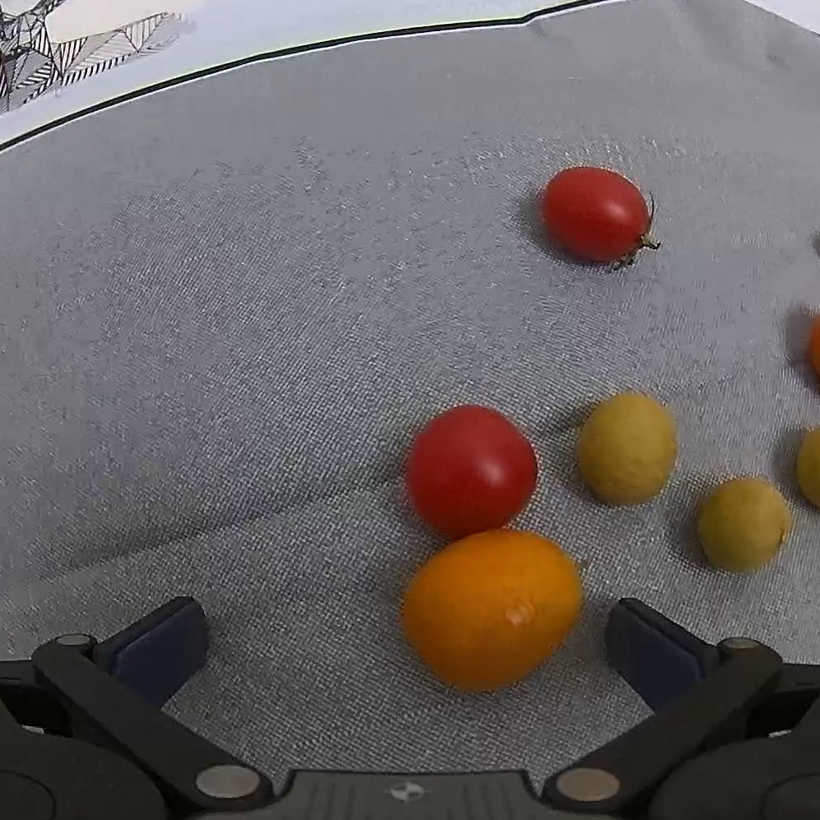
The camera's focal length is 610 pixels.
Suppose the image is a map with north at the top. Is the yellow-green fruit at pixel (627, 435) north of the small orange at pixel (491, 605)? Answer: Yes
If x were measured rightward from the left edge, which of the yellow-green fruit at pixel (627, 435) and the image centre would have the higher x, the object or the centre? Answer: The object
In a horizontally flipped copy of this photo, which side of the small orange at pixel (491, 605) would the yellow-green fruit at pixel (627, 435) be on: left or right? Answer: Left
